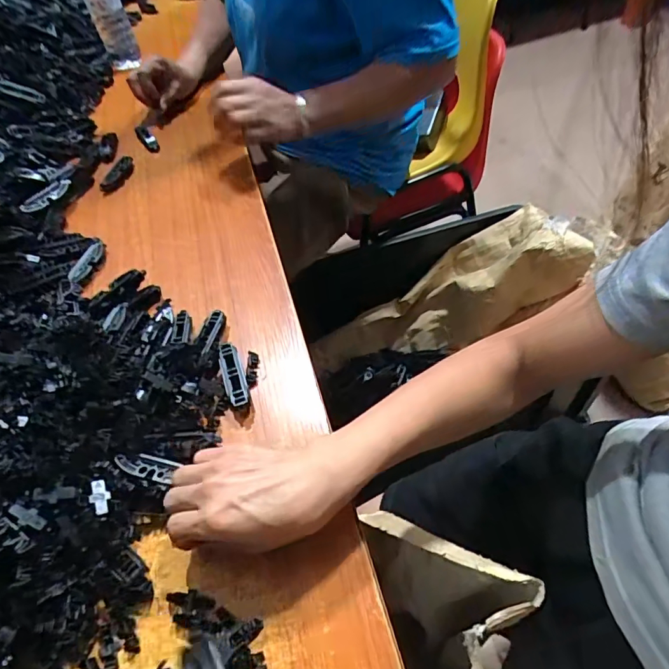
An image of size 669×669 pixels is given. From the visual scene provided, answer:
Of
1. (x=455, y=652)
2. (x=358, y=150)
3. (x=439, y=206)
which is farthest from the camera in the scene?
(x=439, y=206)

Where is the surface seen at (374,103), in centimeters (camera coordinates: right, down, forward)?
(6.0, -34.1, 68.3)

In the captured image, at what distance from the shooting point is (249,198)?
63.9cm

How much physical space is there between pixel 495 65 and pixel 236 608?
3.304ft

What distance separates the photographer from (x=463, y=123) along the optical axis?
97.7cm

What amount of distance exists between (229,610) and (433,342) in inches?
33.34

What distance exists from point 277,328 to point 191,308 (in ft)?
0.333

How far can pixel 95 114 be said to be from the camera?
2.892 feet

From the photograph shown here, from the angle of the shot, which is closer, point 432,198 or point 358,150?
point 358,150

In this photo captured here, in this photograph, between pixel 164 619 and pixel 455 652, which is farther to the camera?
pixel 455 652

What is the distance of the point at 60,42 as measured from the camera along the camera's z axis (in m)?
1.029

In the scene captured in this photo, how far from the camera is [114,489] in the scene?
359 mm

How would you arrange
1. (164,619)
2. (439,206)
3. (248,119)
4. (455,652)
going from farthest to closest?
1. (439,206)
2. (248,119)
3. (455,652)
4. (164,619)

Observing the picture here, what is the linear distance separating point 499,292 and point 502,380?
0.608 m

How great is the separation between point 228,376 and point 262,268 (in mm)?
159

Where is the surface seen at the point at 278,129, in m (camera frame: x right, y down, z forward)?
(-0.076, -0.282, 0.636)

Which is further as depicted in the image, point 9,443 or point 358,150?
point 358,150

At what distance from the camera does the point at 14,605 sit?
1.018ft

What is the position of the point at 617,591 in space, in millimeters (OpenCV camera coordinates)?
(198, 181, 325)

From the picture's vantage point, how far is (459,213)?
106.1 cm

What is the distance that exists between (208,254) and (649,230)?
809mm

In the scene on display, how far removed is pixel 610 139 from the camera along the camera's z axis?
2.331 metres

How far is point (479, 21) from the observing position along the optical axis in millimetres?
840
